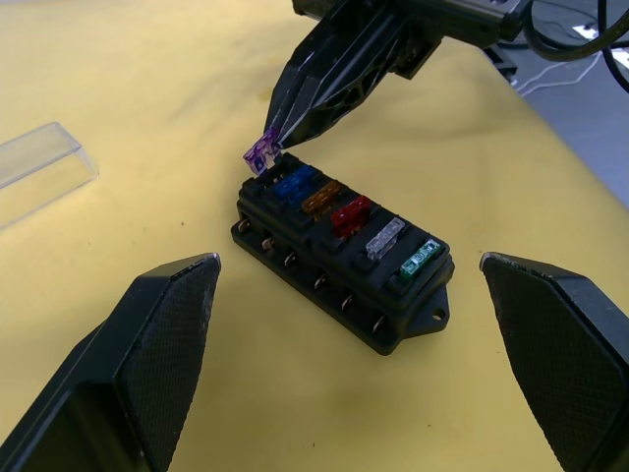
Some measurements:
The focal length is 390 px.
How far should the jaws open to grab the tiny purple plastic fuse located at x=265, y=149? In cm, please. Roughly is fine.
1
